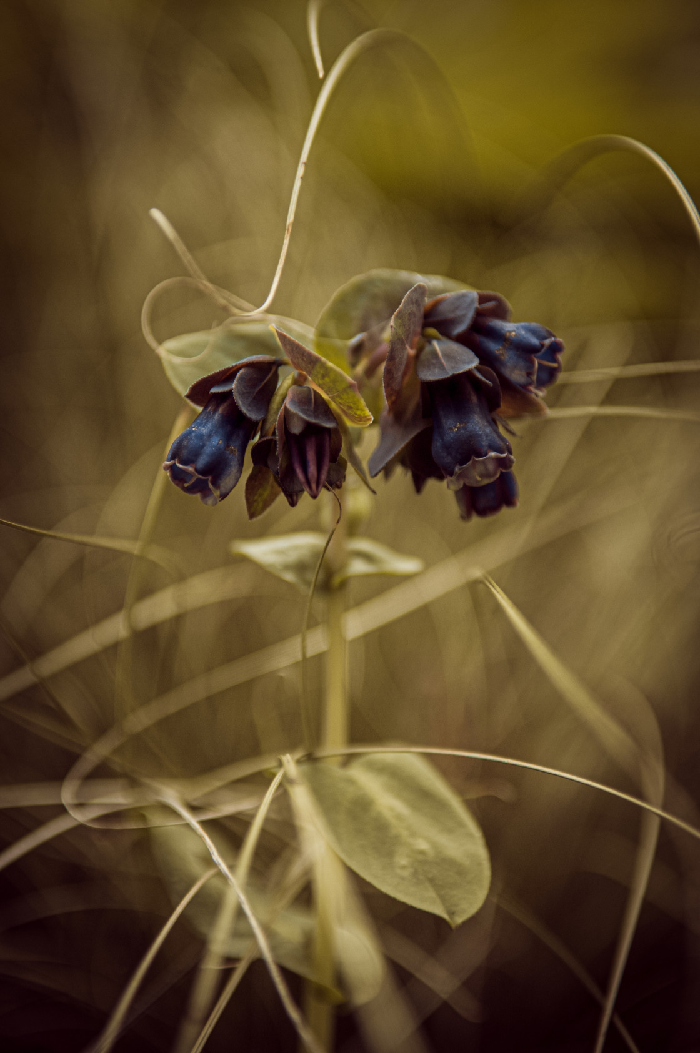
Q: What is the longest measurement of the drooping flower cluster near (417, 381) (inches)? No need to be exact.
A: 2 in
